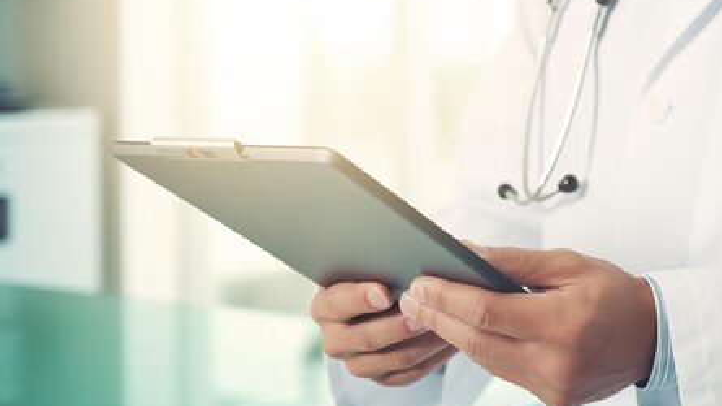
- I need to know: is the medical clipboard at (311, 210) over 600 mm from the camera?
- Yes
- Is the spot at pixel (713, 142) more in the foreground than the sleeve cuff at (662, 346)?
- No
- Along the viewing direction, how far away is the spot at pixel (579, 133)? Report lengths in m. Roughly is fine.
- 1.21 m
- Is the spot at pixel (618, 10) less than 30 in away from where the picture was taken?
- No
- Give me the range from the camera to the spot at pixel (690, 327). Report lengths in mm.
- 935 mm
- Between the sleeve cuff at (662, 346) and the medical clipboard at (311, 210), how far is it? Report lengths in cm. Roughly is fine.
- 23 cm
